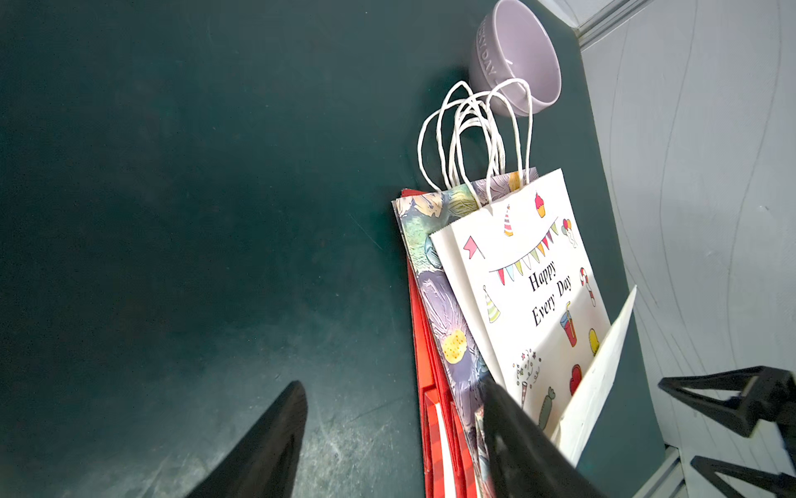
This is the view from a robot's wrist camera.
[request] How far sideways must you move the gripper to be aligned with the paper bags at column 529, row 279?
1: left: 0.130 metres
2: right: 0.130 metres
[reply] 2: right: 0.130 metres
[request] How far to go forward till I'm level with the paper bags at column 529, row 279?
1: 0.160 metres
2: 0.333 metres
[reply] 1: 0.160 metres
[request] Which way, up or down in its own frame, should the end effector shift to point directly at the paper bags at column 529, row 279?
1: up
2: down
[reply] 2: down
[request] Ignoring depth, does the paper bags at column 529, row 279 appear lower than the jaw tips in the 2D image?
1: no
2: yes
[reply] 1: no
